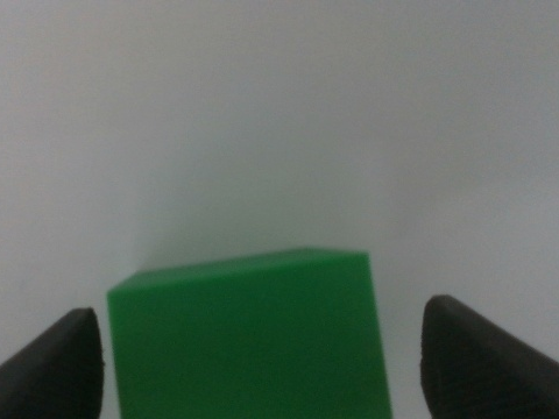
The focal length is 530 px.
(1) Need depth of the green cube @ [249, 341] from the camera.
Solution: 11.0 cm
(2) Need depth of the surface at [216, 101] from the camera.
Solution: 16.3 cm
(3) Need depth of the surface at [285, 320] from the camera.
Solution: 11.3 cm
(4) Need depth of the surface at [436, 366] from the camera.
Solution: 11.3 cm
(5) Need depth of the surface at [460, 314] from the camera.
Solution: 10.6 cm
